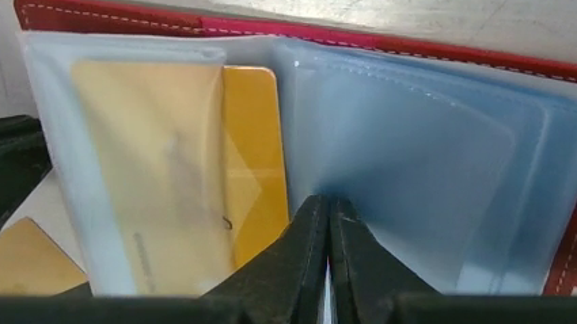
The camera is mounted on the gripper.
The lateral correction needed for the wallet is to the right.
